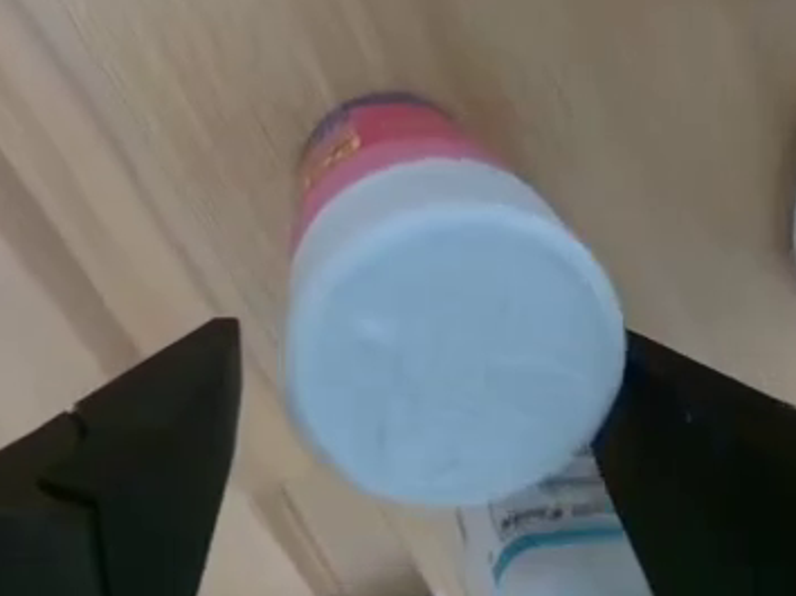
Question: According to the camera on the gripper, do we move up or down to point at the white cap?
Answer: up

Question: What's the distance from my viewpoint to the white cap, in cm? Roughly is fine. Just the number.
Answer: 8

